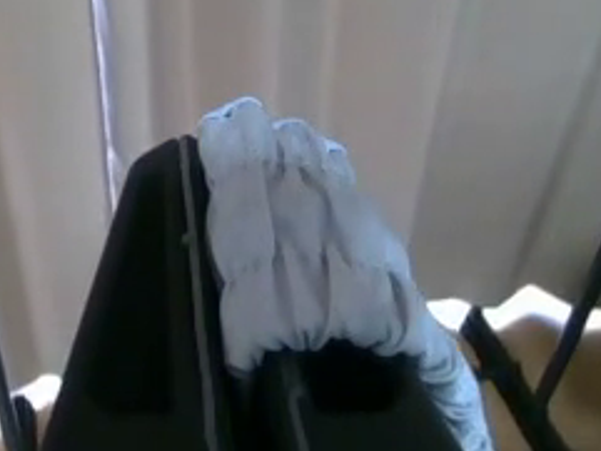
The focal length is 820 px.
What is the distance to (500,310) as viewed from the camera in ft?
4.737

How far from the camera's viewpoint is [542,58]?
1.073 metres

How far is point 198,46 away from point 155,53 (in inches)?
2.17

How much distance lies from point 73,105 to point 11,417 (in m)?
0.371

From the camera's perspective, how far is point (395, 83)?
100.9 centimetres

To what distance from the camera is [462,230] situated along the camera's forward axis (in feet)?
4.182

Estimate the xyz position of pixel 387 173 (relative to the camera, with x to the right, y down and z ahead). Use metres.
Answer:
(0.107, -0.069, 1.101)

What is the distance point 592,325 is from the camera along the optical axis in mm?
1485

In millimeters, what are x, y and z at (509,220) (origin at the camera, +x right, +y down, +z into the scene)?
(298, -9, 1279)

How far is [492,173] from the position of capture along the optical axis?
3.934 feet

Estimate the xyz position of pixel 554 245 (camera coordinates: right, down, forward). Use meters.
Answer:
(0.380, 0.029, 1.350)

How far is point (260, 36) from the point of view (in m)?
0.890

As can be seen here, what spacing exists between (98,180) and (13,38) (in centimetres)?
19.9

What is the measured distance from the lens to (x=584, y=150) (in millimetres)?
1208

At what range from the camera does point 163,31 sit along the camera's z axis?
0.884 meters

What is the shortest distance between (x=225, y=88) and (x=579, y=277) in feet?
2.456
